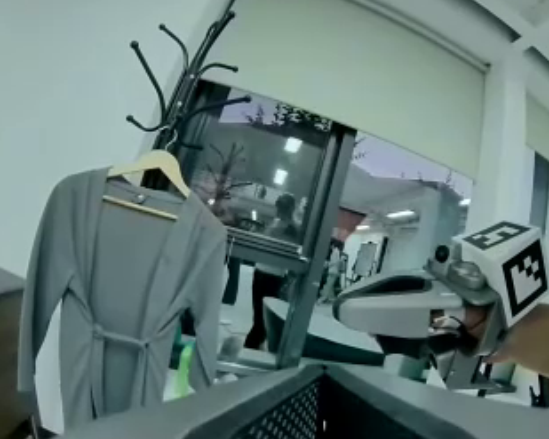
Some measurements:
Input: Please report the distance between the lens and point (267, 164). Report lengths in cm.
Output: 127.8
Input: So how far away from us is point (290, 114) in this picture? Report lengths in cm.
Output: 127.8
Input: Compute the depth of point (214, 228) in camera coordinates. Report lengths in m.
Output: 0.712
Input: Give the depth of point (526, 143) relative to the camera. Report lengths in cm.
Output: 122.5
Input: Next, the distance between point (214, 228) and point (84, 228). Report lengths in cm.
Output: 31.5
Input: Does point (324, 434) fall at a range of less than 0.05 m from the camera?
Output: Nope
